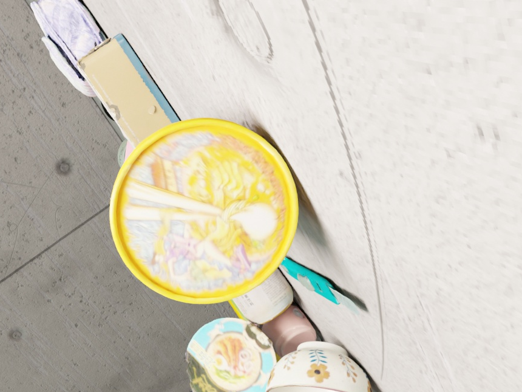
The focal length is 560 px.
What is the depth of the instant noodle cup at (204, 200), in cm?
39.9
